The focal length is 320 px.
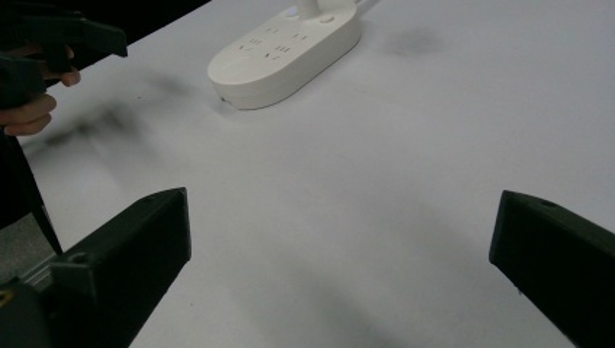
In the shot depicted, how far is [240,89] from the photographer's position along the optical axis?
0.925ft

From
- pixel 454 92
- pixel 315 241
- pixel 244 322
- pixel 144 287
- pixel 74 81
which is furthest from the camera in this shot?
pixel 74 81

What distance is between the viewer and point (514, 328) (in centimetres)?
13.7

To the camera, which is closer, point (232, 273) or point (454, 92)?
point (232, 273)

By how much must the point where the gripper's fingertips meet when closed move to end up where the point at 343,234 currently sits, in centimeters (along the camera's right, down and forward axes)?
(1.3, 3.0, 7.7)

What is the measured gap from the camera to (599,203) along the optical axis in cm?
16.1

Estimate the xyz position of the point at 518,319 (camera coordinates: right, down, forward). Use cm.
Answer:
(9.3, 6.5, 13.8)

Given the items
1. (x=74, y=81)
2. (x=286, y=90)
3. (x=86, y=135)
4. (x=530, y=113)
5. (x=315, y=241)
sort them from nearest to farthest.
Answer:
(x=315, y=241) < (x=530, y=113) < (x=286, y=90) < (x=74, y=81) < (x=86, y=135)

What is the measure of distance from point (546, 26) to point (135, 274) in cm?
34.9

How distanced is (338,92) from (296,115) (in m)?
0.045

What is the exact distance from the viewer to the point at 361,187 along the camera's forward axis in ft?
0.683

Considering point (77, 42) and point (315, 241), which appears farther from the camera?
point (77, 42)

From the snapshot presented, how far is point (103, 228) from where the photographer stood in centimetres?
7.1

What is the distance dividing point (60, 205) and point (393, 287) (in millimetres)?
291

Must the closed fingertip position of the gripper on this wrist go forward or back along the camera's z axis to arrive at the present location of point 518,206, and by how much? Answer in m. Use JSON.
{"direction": "back", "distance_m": 0.033}

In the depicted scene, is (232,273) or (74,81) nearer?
(232,273)

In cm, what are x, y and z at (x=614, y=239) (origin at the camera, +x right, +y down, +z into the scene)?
(6.4, 1.4, 6.5)

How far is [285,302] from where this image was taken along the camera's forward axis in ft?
0.561

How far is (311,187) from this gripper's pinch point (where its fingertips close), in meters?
0.107

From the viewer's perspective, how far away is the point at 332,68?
313 mm

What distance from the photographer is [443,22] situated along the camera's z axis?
319 mm

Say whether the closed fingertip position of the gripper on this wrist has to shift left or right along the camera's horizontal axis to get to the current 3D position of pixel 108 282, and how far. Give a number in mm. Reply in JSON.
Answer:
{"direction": "left", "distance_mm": 47}

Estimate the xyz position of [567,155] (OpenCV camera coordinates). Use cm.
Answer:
(15.3, -1.1, 18.4)

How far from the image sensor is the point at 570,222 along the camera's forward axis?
70 millimetres

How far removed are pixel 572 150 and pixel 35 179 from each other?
0.455 meters

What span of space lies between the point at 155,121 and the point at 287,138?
0.164m

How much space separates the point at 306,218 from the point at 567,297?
0.146m
